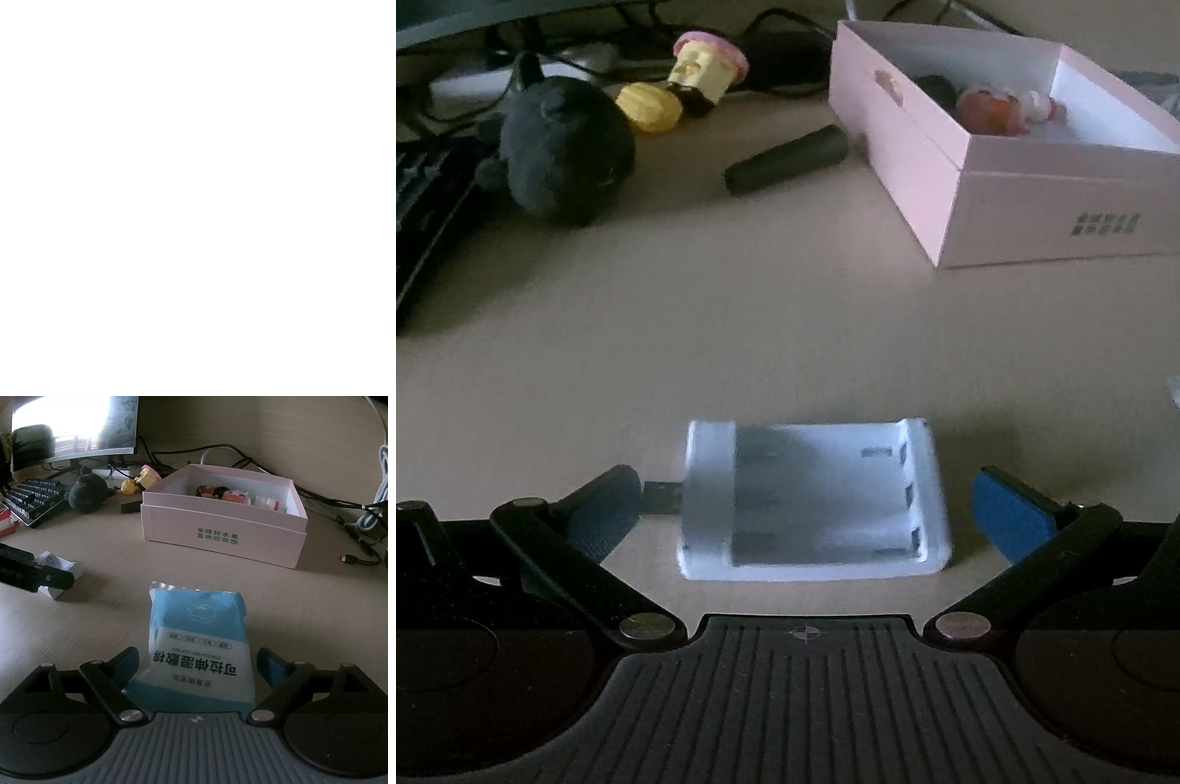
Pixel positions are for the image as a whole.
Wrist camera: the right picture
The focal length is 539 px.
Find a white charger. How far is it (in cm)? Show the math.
Pixel: (814, 502)
Edges: (680, 502), (944, 499)
Size in the image = √((944 - 680)² + (502 - 499)²) = 264 px
True size ≈ 7.2 cm
Distance from the camera = focal length × true size / size in the image = 539 × 7.2 / 264 = 14.7 cm
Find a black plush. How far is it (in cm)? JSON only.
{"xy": [564, 151], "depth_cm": 21.6}
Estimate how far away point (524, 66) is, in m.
0.226
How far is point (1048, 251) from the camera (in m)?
0.245
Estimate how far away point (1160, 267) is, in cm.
26.0
